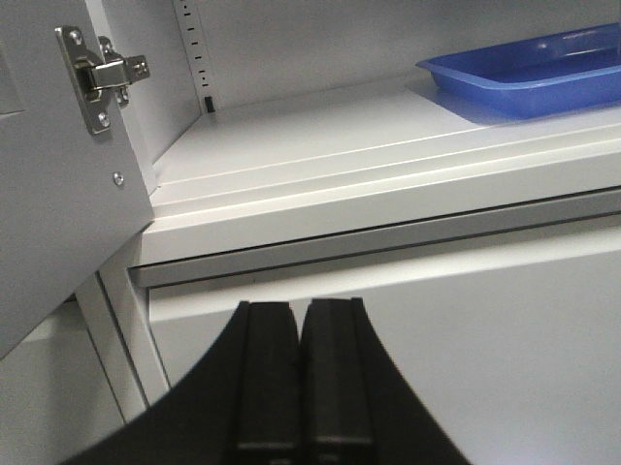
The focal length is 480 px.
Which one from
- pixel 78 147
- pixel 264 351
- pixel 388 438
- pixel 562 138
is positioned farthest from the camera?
pixel 562 138

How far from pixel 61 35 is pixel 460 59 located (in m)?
0.464

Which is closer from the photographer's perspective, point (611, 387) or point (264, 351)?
point (264, 351)

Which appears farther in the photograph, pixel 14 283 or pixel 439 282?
pixel 439 282

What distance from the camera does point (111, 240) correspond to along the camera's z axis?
27.8 centimetres

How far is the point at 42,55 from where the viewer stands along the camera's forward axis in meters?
0.239

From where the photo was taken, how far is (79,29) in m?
0.271

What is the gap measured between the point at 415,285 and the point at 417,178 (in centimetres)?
7.4

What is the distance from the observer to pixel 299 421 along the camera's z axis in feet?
0.253

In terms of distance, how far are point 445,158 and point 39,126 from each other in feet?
0.796

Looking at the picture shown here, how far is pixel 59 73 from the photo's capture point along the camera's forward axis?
0.825 ft

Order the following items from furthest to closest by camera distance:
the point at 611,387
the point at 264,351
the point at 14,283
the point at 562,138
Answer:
the point at 611,387 > the point at 562,138 > the point at 14,283 > the point at 264,351

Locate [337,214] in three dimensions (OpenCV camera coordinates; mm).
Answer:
(25, 3, 316)

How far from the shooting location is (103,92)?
287mm

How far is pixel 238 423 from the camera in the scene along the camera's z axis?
0.075 m

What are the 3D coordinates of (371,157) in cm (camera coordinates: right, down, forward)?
(5.4, -4.0, 36.1)

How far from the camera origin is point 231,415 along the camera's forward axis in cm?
7.3

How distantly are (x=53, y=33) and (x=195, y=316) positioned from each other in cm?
20.0

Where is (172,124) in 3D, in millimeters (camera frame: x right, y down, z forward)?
(-148, -100, 558)

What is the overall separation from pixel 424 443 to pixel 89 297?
1.035ft

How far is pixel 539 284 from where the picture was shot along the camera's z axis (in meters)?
0.329

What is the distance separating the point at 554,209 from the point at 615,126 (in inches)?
2.81
